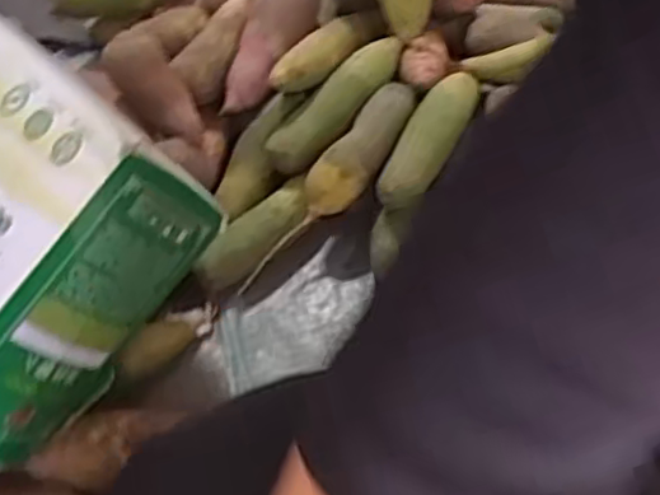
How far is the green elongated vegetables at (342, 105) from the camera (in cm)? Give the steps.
Endpoints: (399, 40), (273, 168)
Physical size ~ 20.0 cm
Apparent size = sqrt((399 - 273)**2 + (168 - 40)**2) = 180 px
Focal length ~ 810 px
Depth = focal length * physical size / apparent size = 810 * 20.0 / 180 = 90.0 cm
